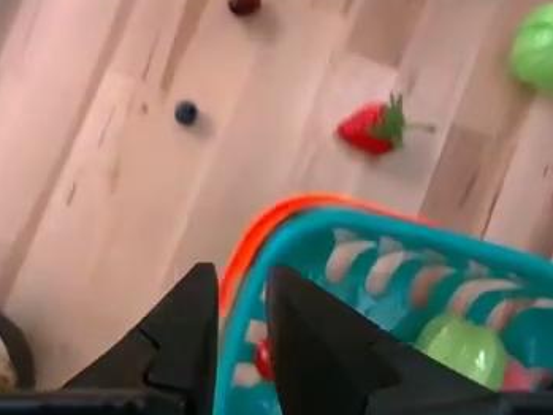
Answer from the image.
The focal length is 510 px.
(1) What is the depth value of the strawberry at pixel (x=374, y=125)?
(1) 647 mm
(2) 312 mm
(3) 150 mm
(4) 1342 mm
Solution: 2
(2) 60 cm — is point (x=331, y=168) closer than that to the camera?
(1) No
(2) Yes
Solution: 2
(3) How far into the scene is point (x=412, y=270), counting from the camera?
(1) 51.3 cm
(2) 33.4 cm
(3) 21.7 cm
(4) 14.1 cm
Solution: 2
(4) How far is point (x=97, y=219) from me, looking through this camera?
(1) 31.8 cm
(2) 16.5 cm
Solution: 1
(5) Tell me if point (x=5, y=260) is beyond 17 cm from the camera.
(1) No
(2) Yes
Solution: 2
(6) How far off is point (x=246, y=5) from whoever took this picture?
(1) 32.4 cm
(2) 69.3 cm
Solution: 1
